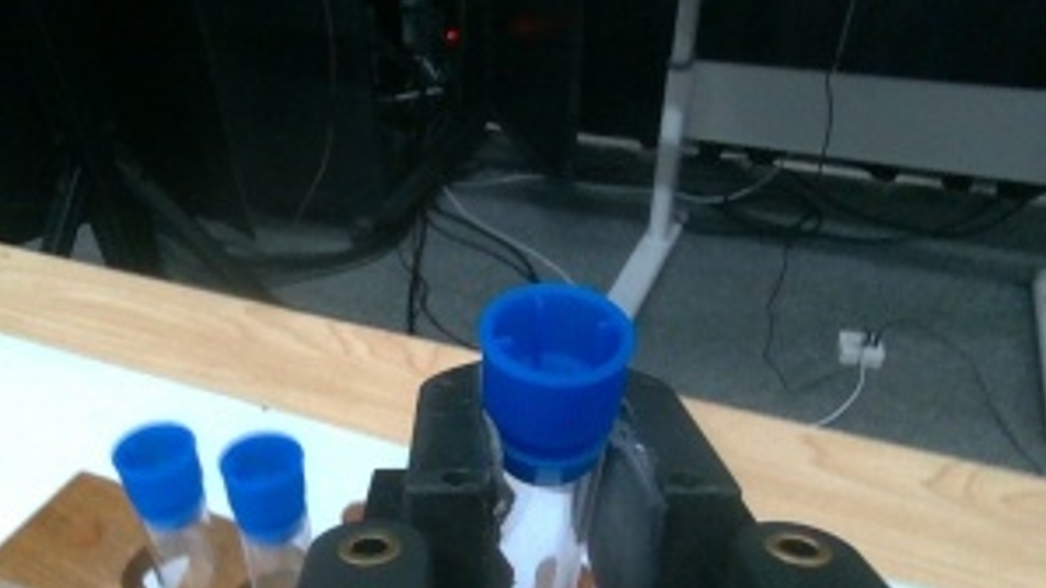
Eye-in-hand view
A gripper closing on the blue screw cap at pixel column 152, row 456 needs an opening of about 0.015 metres.
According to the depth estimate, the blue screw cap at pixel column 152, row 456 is 0.155 metres from the camera.
